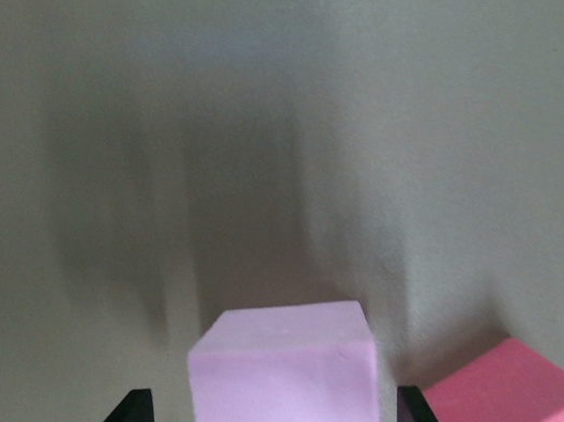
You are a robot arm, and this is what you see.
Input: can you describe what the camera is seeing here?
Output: a pale purple block sits at the bottom of the view, with dark gripper tips on either side of it. a pinkish-red block is partly visible in the bottom right corner. the rest is a plain greyish surface with soft shadows across it.
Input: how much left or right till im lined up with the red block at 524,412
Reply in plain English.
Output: Laterally, the red block at 524,412 lies away from the gripper tips by 0.087 meters right.
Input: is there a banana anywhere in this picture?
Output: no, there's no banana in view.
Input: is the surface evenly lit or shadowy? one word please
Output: shadowy
